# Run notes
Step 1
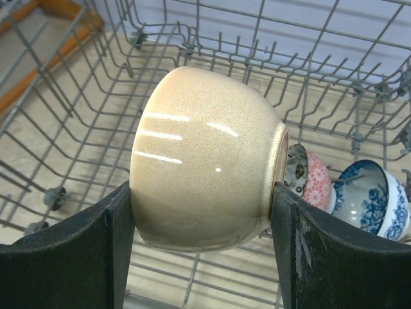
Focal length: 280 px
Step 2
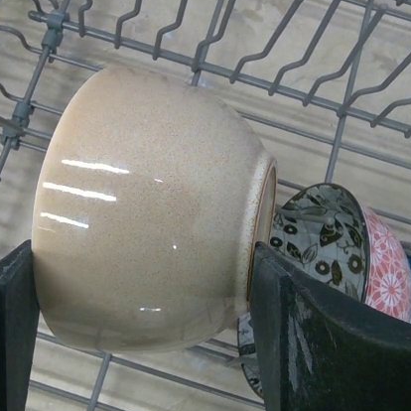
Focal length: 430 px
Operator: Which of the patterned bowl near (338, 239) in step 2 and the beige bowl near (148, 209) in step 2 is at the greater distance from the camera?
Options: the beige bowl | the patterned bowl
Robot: the patterned bowl
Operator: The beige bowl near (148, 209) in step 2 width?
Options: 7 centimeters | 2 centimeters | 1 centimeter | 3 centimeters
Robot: 7 centimeters
